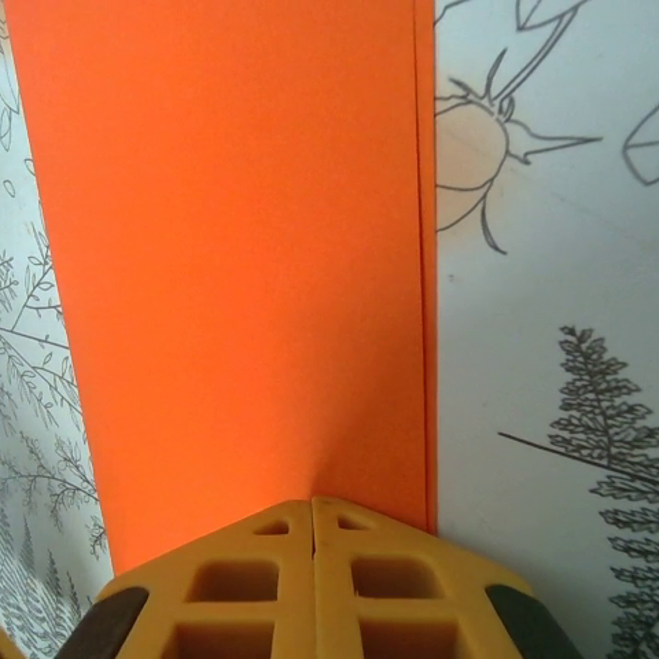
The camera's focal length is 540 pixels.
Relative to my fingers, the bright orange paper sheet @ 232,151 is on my left.
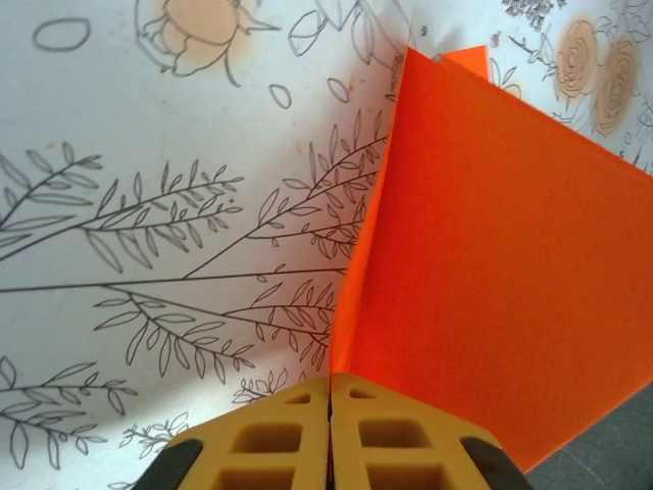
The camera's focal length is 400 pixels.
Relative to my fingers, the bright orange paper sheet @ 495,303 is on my right.
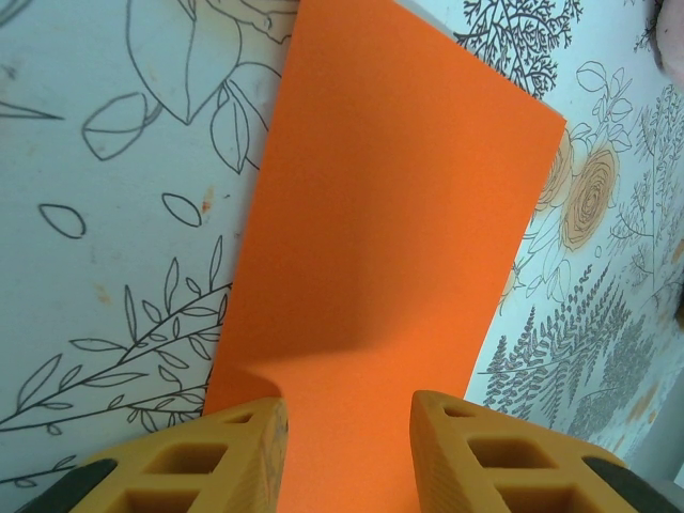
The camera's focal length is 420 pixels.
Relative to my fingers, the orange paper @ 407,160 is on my right.
